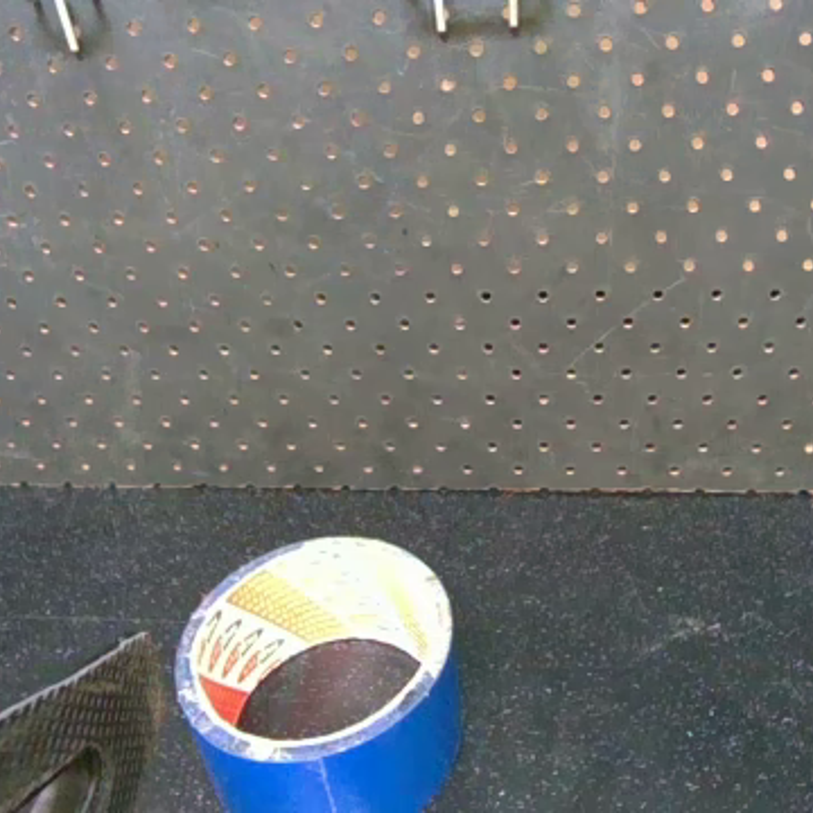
**Based on the hand-eye camera, up or down to aim at the tape roll?**
Down.

**Looking at the image, does the pegboard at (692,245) sit to the right of the end effector? Return a boolean.**
True

**Camera-to-tape roll range in centimetres?**
About 29.5 cm.

**Looking at the gripper, is the tape roll off to its left or its right?**
Left.

**How deep is the pegboard relative to the fingertips, in the gripper's pointing direction in centimetres?**
About 24.4 cm.

